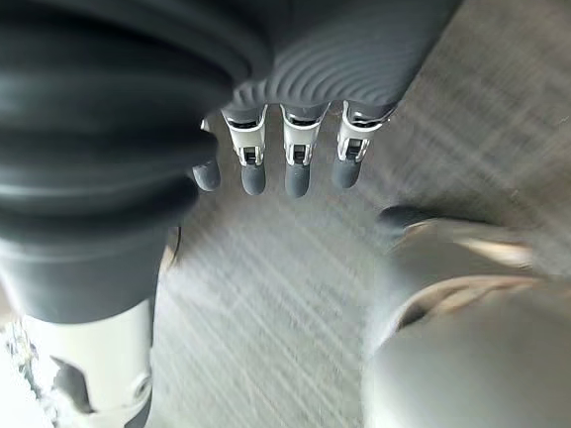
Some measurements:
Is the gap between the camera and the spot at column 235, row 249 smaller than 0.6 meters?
Nope

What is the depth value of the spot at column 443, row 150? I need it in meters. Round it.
0.56

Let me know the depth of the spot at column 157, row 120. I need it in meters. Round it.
0.06

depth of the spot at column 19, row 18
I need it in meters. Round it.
0.04

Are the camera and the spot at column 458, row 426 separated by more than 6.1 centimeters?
Yep

